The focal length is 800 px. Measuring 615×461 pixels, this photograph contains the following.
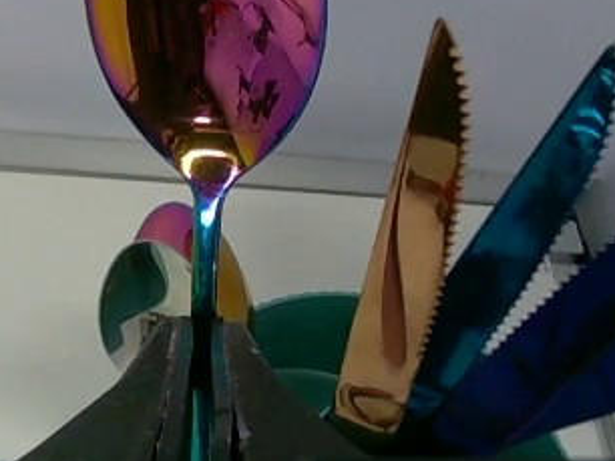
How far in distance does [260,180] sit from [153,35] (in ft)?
0.975

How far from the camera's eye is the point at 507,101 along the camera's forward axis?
42.4cm

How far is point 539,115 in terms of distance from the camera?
43.7 centimetres

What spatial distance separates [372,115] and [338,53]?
51 millimetres

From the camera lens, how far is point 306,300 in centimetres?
28.3

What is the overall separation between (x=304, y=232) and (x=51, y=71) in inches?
5.83

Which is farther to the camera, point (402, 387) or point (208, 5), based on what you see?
point (402, 387)

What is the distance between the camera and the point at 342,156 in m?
0.447

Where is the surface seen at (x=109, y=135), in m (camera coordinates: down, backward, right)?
(-0.050, -0.406, -0.104)

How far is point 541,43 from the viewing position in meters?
0.390

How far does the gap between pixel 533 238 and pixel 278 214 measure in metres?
0.213

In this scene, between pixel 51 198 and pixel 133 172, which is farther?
pixel 133 172

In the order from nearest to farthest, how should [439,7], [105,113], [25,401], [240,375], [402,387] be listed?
[240,375] < [402,387] < [25,401] < [439,7] < [105,113]

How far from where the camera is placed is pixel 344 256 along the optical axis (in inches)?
15.96

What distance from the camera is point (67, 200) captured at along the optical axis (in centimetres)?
37.6

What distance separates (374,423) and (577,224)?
30.2 centimetres

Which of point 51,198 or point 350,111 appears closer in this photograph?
point 51,198

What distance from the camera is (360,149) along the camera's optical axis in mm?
444

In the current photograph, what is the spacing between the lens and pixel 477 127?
1.440 feet

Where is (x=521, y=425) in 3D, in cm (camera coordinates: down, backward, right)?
(5.1, -21.5, 5.5)

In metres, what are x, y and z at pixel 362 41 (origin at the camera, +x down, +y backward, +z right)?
(-0.088, -0.375, 0.025)

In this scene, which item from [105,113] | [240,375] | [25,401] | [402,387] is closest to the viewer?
[240,375]

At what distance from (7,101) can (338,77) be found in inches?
6.48
